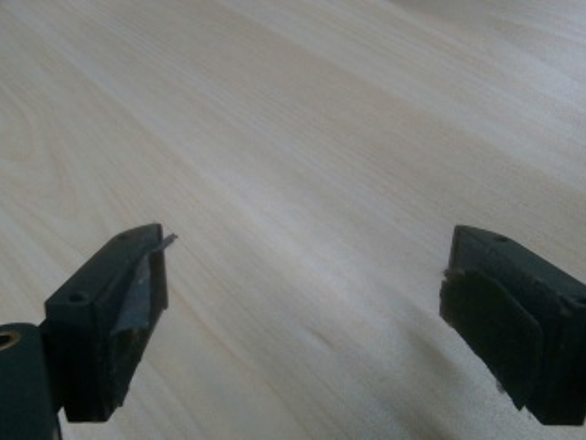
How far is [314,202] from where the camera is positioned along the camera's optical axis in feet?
0.481

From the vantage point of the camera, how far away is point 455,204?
0.461 ft

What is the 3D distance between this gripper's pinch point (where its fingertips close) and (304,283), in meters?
0.024

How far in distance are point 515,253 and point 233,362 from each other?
8.4cm

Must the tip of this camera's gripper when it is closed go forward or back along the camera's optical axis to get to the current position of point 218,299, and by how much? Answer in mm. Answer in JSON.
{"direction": "forward", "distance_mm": 19}

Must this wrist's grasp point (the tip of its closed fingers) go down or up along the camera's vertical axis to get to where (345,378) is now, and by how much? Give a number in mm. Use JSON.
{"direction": "down", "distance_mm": 40}

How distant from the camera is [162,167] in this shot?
0.530ft

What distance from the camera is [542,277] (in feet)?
0.233

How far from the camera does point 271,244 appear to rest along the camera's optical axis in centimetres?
14.0

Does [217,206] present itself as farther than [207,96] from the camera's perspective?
No

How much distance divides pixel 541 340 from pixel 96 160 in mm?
167

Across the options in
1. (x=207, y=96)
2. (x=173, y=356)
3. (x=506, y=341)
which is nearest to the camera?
(x=506, y=341)

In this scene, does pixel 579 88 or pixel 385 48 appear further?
pixel 385 48

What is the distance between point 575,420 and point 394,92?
0.429 ft

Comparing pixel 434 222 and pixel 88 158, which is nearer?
pixel 434 222

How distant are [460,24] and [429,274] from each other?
12.2 cm

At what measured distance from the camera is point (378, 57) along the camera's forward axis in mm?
178

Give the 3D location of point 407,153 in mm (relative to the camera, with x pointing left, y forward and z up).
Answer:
(-43, 153, 25)

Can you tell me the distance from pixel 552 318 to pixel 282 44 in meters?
0.165

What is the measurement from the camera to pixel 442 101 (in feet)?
0.533

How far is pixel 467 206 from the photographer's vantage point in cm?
14.0

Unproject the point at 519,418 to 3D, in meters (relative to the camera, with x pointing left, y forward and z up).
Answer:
(-0.060, 0.109, -0.053)

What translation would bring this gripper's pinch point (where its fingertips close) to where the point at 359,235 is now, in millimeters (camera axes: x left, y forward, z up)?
(-21, 26, 1)

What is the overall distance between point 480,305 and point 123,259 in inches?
2.86

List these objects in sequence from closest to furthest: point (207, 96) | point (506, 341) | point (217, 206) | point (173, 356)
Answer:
point (506, 341)
point (173, 356)
point (217, 206)
point (207, 96)

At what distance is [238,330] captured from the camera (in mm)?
127

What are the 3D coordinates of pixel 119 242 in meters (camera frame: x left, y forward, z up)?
(0.037, 0.083, -0.005)
